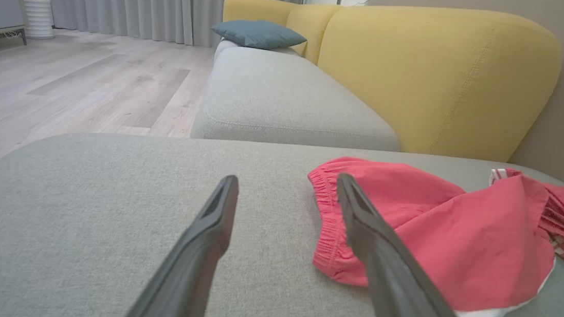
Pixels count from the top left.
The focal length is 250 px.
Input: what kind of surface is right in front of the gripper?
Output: a grey fabric sofa seat
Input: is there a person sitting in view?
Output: no, nobody's in view
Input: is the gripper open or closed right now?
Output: the gripper is open, with a gap between its two fingers.
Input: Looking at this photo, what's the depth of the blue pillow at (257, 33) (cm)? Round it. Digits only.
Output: 157
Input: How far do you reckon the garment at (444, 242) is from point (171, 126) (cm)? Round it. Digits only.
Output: 126
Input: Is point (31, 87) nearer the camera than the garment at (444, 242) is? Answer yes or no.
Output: no
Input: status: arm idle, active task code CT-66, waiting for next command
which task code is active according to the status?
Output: the active task code is CT-66.
